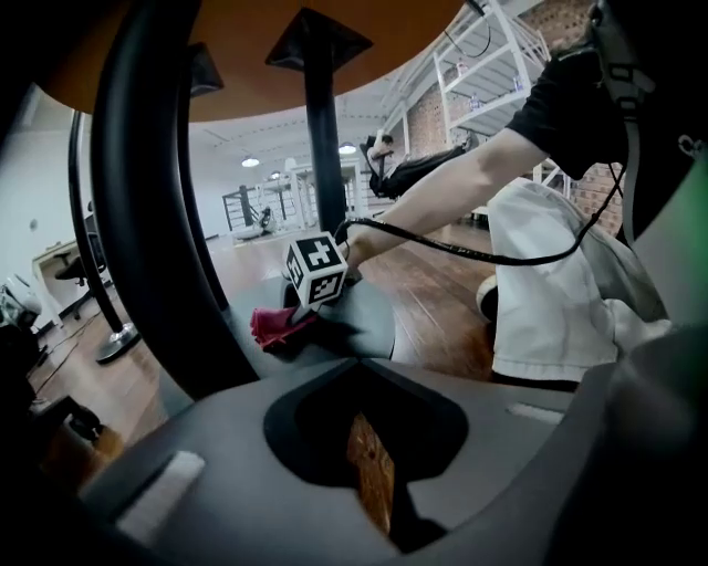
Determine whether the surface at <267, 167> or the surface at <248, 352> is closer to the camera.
the surface at <248, 352>

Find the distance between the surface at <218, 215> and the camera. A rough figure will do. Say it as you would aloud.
three hundred thirty-nine centimetres

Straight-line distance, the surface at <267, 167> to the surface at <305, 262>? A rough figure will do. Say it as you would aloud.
five hundred sixteen centimetres

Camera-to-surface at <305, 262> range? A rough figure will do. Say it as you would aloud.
twenty-one centimetres

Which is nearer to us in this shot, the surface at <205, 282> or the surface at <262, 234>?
the surface at <205, 282>

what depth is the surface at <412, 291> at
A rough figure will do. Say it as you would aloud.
forty-five centimetres

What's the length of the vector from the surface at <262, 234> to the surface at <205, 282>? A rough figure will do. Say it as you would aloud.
two hundred forty-four centimetres

